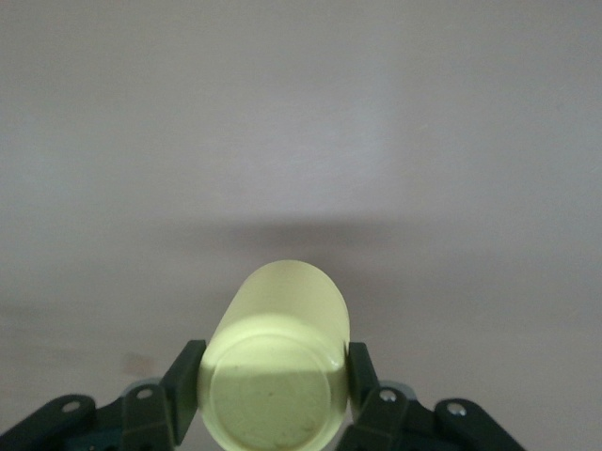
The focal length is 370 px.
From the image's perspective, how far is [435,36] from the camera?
33.3 centimetres

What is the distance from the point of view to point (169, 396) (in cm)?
11.8

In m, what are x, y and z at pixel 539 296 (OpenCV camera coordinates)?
(0.231, 0.068, 0.352)

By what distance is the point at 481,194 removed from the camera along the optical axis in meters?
0.345

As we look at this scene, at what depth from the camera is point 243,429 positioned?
5.14 inches

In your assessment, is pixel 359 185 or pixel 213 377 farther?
pixel 359 185

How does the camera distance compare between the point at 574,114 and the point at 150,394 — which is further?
the point at 574,114

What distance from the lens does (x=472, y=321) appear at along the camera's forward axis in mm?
357

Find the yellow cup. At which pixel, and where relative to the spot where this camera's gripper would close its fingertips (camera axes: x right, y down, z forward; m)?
[277, 371], offset (0.002, -0.008, -0.035)

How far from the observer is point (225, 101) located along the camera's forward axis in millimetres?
345

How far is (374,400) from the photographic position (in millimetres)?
110

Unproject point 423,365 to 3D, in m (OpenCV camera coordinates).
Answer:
(0.121, 0.139, 0.363)

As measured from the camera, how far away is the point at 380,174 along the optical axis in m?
0.347

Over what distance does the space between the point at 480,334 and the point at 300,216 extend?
0.697ft

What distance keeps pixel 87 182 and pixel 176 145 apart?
9.7 cm

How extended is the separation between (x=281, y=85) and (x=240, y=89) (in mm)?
39

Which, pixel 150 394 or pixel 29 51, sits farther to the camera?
pixel 29 51

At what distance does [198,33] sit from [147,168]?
0.450 ft
